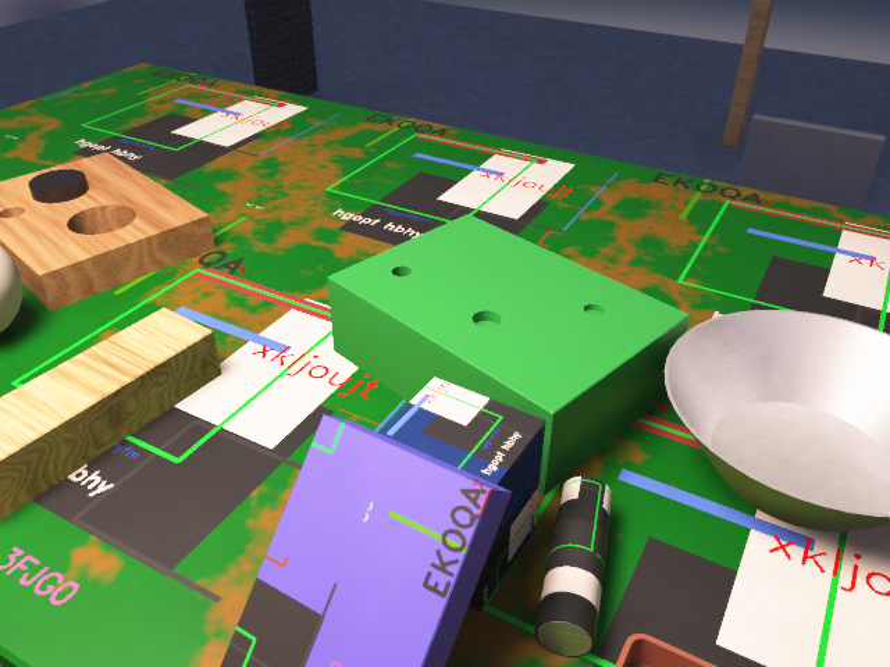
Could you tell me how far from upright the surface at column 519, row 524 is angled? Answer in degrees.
Roughly 0 degrees
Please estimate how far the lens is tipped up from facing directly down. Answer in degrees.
Roughly 55 degrees
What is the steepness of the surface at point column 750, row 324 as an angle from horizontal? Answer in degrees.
Roughly 56 degrees
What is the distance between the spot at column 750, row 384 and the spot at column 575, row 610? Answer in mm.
Roughly 173 millimetres
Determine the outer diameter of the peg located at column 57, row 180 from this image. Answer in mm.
Roughly 36 millimetres
